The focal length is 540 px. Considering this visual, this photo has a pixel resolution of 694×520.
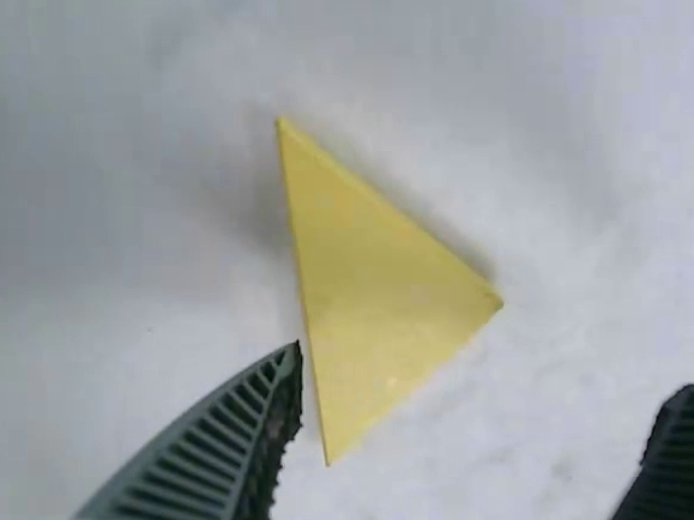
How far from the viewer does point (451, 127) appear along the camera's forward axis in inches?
4.97

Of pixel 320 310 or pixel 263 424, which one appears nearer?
pixel 263 424

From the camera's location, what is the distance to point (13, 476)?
0.165 m

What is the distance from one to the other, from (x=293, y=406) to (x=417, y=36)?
0.275 feet

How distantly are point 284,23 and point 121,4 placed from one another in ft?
0.113

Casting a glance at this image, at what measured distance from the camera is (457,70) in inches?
4.78

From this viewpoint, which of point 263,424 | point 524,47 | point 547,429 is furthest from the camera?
point 547,429

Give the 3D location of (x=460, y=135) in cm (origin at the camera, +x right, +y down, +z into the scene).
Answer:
(2.6, -2.9, 12.7)

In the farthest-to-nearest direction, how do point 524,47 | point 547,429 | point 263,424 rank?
point 547,429, point 524,47, point 263,424

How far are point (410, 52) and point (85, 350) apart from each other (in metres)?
0.114

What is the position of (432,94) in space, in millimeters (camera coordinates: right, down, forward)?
(19, -37, 123)

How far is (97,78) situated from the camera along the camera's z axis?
12.0 centimetres

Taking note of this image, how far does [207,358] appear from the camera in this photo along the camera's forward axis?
0.150 meters

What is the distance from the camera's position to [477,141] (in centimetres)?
12.8

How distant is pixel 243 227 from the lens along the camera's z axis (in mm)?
135

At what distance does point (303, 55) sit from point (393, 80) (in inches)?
0.81

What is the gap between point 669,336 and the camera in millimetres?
149

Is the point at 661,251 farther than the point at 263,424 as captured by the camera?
Yes

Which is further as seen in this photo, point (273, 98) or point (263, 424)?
point (273, 98)

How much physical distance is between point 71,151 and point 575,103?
0.117m

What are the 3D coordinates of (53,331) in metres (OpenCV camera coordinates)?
(-0.079, 0.019, 0.145)

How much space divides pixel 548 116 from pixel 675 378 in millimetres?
86

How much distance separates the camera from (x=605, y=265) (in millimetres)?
141
